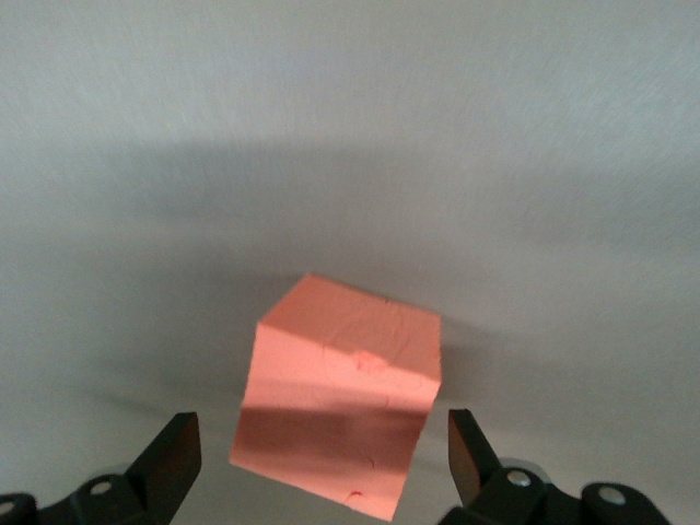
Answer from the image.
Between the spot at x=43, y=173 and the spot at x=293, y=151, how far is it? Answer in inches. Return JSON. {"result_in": 4.9}
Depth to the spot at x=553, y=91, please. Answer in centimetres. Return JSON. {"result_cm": 16.0}
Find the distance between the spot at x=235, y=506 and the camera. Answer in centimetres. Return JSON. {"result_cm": 23.9}
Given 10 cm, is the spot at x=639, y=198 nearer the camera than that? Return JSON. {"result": false}
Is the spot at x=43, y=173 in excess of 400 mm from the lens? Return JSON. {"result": false}
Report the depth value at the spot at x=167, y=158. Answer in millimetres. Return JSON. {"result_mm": 192}
